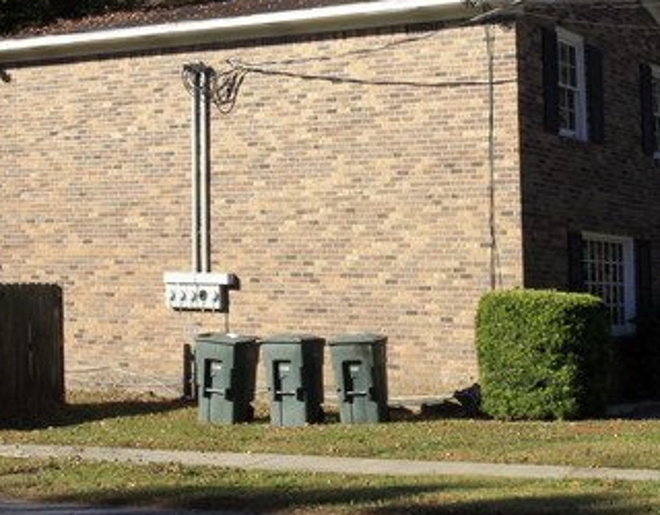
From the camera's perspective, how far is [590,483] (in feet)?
38.4

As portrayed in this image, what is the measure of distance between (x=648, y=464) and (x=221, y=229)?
8.38m

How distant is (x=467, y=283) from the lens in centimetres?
1718

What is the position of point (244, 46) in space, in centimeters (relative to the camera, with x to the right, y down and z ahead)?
(-125, -310, 1921)

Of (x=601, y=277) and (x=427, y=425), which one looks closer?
(x=427, y=425)

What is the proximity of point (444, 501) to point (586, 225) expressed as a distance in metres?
8.74

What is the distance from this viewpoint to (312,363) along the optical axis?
54.4ft

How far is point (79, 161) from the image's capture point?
67.3 ft

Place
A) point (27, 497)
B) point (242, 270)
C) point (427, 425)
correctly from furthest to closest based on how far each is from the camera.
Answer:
point (242, 270)
point (427, 425)
point (27, 497)

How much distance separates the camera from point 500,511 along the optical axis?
406 inches

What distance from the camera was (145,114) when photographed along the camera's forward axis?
65.5ft

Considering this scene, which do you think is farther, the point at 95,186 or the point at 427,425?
the point at 95,186

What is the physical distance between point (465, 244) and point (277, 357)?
287cm

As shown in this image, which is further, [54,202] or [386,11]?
[54,202]

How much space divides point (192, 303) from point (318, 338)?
3.22 meters

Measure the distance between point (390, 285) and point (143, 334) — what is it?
4.25 meters

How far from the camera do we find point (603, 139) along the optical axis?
19.3 m

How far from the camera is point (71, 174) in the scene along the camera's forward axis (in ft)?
67.6

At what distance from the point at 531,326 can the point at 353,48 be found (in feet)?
16.0

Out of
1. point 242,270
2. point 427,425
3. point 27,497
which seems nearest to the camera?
point 27,497

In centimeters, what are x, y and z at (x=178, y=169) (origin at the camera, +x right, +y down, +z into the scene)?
(-223, -130, 1959)

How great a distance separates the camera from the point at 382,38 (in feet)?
59.1

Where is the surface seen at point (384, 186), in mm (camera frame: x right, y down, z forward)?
(747, -973, 17871)
